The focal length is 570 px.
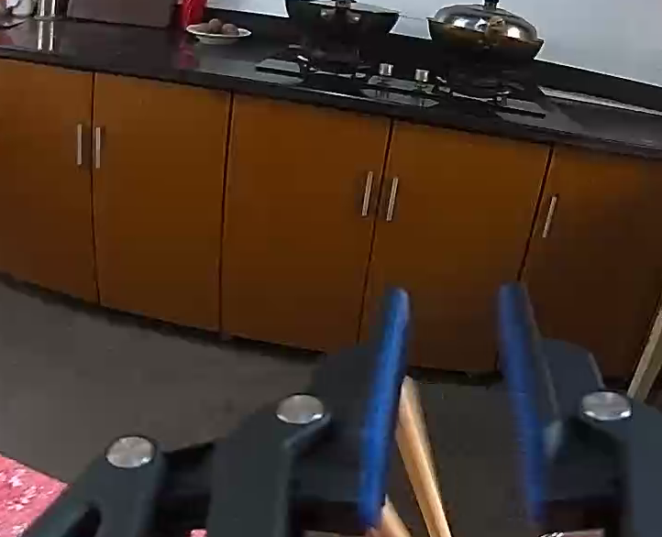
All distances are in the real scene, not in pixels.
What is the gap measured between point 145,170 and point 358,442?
136.3cm

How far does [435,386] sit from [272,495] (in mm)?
1481

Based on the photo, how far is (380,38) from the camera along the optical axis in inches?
54.12

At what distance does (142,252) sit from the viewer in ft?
4.757

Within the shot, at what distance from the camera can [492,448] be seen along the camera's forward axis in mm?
1291

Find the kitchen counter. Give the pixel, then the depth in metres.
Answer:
(209,61), 1.321 metres

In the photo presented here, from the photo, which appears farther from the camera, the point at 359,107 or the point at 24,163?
the point at 24,163

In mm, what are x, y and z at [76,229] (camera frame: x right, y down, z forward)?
(-705, -75, 1448)

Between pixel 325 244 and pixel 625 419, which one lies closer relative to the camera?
pixel 625 419

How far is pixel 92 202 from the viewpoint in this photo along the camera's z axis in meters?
1.402

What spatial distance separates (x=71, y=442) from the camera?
3.732 ft

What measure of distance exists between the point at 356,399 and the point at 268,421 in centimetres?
1.5

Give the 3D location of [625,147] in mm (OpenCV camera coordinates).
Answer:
(681, -270, 1165)

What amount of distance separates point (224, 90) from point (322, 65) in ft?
0.954

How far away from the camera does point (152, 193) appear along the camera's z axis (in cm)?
136.6

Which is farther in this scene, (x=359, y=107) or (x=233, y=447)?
(x=359, y=107)

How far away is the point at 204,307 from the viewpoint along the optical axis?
150.5 cm

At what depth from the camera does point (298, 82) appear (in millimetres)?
1236
